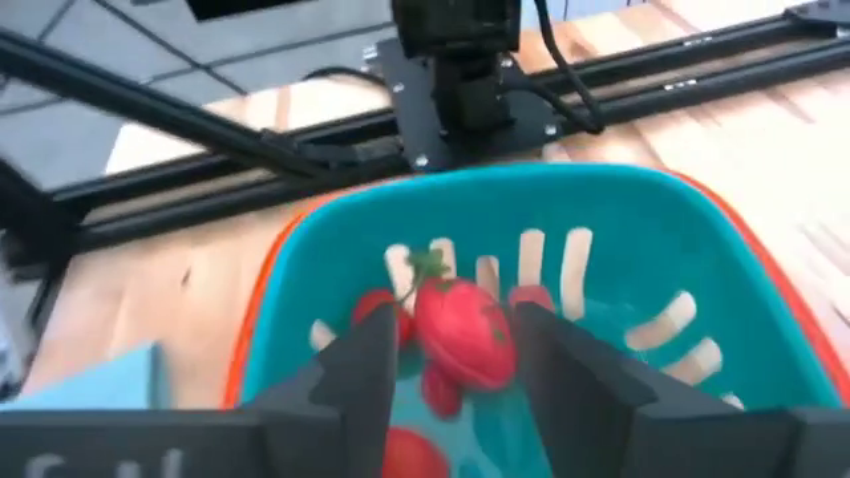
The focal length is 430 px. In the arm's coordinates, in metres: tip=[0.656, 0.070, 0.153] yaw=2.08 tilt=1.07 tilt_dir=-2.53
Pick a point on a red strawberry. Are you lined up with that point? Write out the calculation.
Red strawberry: pixel (464, 329)
Going straight down, the gripper lands at: (494, 460)
Gap right in the picture ~ -0.009 m
Gap up in the picture ~ 0.055 m
Picture right, in the arm's axes = (cos(yaw), sin(yaw)) = (cos(2.08), sin(2.08)) = (-0.487, 0.873)
Picture up, in the arm's axes = (-sin(yaw), cos(yaw)) = (-0.873, -0.487)
Move = gap right * picture right + gap up * picture up = -0.009 * (-0.487, 0.873) + 0.055 * (-0.873, -0.487) = (-0.044, -0.035) m
Goal = tip + move = (0.656, 0.070) + (-0.044, -0.035) = (0.612, 0.035) m
Distance to move = sqrt((-0.044)**2 + (-0.035)**2) = 0.056 m
Lined up (within 0.02 m)? 0.056 >= 0.02, so no
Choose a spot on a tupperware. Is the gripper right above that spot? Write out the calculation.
Tupperware: pixel (664, 226)
Going straight down, the gripper lands at: (494, 460)
Gap right in the picture ~ 0.096 m
Gap up in the picture ~ 0.088 m
Picture right, in the arm's axes = (cos(yaw), sin(yaw)) = (cos(2.08), sin(2.08)) = (-0.487, 0.873)
Picture up, in the arm's axes = (-sin(yaw), cos(yaw)) = (-0.873, -0.487)
Move = gap right * picture right + gap up * picture up = 0.096 * (-0.487, 0.873) + 0.088 * (-0.873, -0.487) = (-0.124, 0.041) m
Goal = tip + move = (0.656, 0.070) + (-0.124, 0.041) = (0.532, 0.111) m
Distance to move = sqrt((-0.124)**2 + 0.041**2) = 0.131 m
Lined up (within 0.02 m)? 0.131 >= 0.02, so no
